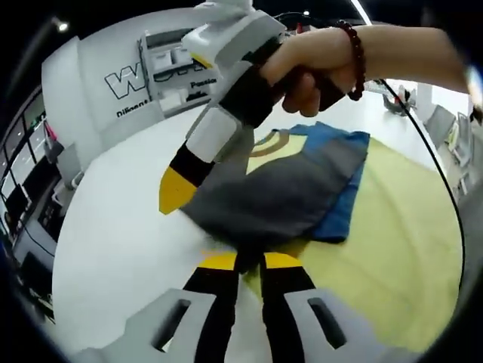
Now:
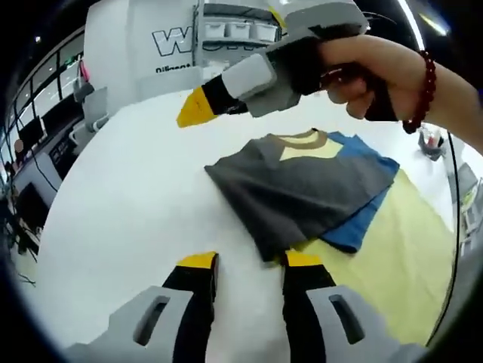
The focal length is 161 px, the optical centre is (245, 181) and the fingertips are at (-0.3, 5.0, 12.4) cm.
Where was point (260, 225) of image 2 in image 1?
[245, 242]
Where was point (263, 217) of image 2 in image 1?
[245, 234]
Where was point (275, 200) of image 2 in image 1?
[252, 213]
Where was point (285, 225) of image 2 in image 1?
[269, 235]
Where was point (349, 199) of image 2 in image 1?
[325, 188]
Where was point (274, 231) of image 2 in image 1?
[259, 243]
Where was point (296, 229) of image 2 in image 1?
[280, 235]
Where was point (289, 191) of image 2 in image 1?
[264, 201]
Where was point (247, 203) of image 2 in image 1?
[225, 225]
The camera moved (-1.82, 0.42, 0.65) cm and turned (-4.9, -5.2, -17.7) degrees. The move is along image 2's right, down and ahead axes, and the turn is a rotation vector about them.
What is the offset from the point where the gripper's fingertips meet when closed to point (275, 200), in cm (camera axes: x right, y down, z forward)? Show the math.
In image 1: (252, 213)
Lens distortion: small
With the camera's turn undone = (252, 213) rotated by (4.9, 5.2, 17.7) degrees = (258, 202)
Parallax in x = 258 - 275 = -17 px
Pixels from centre = 258 - 245 = 13 px
Depth = (focal length · move right - pixels from centre · move ahead) / parallax = (161 · (-1.82) - 13 · 0.65) / (-17) = (-293.02 - 8.45) / (-17) = -301.47 / (-17) = 17.7 cm
Right of the camera = (x - centre x) · depth / focal length = (275 - 245) · 17.7 / 161 = 3.3 cm
Down from the camera = (y - centre y) · depth / focal length = (200 - 181) · 17.7 / 161 = 2.1 cm
Offset = (right, down, depth) - fingertips = (3.3, 2.1, 17.7) - (-0.3, 5.0, 12.4) = (3.6, -2.9, 5.3) cm
Between the fingers? no
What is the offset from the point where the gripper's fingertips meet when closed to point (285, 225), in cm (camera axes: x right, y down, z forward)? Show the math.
In image 1: (269, 235)
Lens distortion: too large to triangulate
Depth ≈ 14.5 cm
Right of the camera ≈ 3.8 cm
Down from the camera ≈ 4.2 cm
Offset = (right, down, depth) - fingertips = (3.8, 4.2, 14.5) - (-0.3, 5.0, 12.4) = (4.1, -0.8, 2.1) cm
Between the fingers? no
